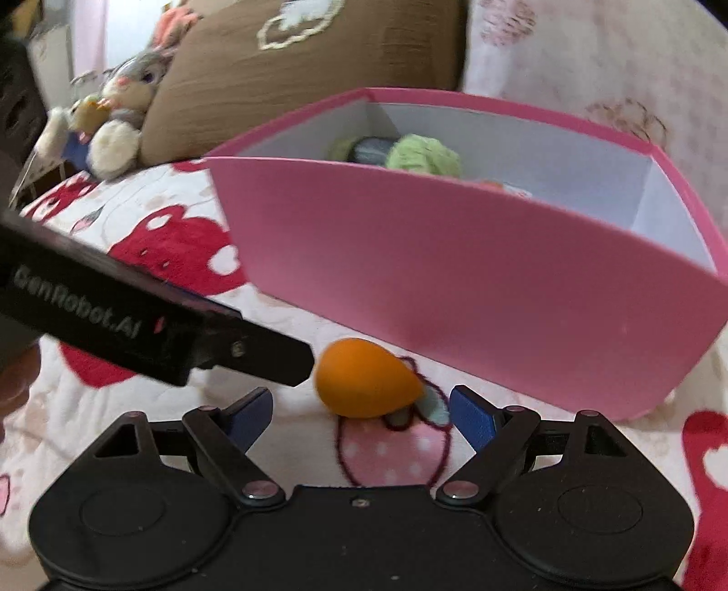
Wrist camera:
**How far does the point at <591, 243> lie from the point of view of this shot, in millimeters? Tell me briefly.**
Close to 96 mm.

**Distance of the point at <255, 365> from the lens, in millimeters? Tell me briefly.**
The camera is 128 mm from the point at <255, 365>.

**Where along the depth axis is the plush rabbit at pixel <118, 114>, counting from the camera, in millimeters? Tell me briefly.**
That's 496 mm.

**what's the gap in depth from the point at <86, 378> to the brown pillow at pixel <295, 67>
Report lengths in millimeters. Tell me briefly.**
By about 157 mm.

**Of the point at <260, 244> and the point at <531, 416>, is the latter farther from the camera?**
no

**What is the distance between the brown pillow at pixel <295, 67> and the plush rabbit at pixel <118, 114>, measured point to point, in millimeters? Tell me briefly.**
Straight line: 476 mm.

